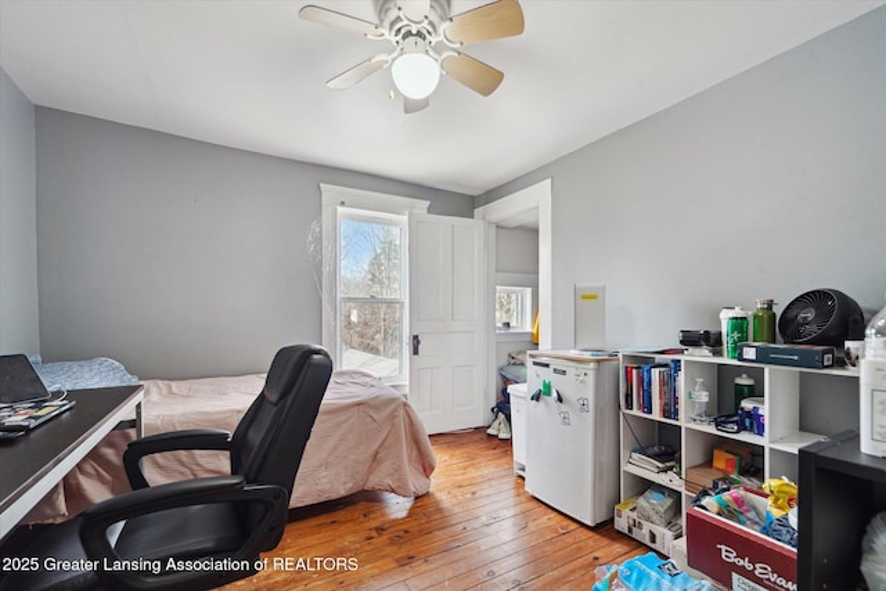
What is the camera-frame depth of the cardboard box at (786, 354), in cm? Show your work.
Edges: (737, 352), (835, 358)
Physical size parallel to the image plane ≈ 38.2 cm
Apparent size = √((835 − 737)² + (358 − 352)²) = 98 px
Focal length ≈ 380 px
Distance from the camera = focal length × physical size / apparent size = 380 × 38.2 / 98 = 148.1 cm
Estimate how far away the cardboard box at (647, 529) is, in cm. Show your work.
Edges: (614, 512), (680, 537)
Physical size parallel to the image plane ≈ 35.9 cm
Apparent size = √((680 − 614)² + (537 − 512)²) = 71 px
Distance from the camera = focal length × physical size / apparent size = 380 × 35.9 / 71 = 192.1 cm
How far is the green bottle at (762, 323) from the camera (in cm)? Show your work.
Edges: (764, 298), (763, 342)
Physical size parallel to the image plane ≈ 20.4 cm
Apparent size = √((764 − 763)² + (342 − 298)²) = 44 px
Distance from the camera = focal length × physical size / apparent size = 380 × 20.4 / 44 = 176.2 cm
